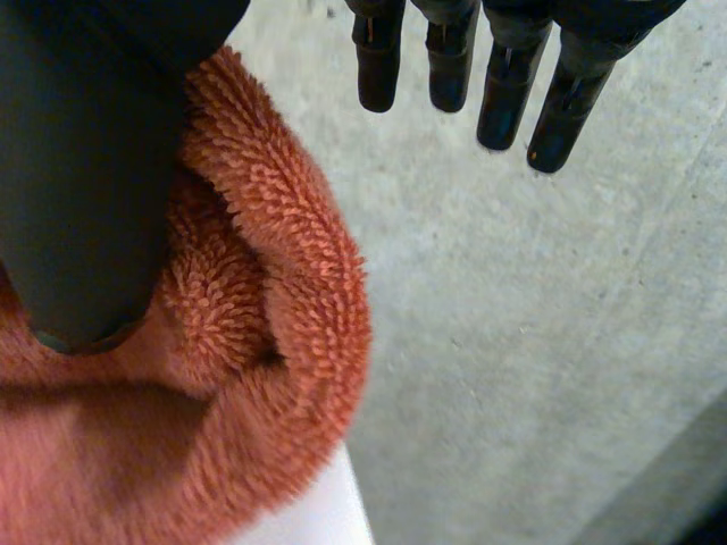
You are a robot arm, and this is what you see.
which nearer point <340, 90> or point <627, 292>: Point <340, 90>.
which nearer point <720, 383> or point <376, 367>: Point <376, 367>.
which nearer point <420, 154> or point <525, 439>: Point <420, 154>.
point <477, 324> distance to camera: 64.4 cm.
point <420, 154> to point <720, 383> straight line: 75.8 cm.
